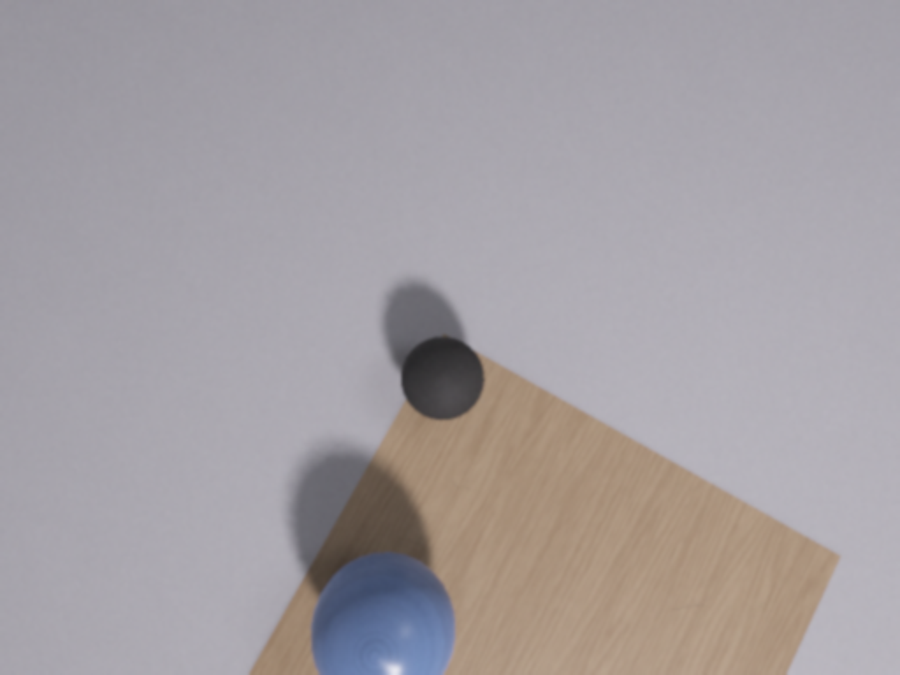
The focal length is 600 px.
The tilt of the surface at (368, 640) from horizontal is 11 degrees.
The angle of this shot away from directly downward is 8 degrees.
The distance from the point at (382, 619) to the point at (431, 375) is 107 mm.
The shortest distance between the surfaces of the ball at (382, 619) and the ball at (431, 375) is 66 mm.
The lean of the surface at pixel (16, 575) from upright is 90 degrees.
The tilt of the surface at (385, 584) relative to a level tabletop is 51 degrees.
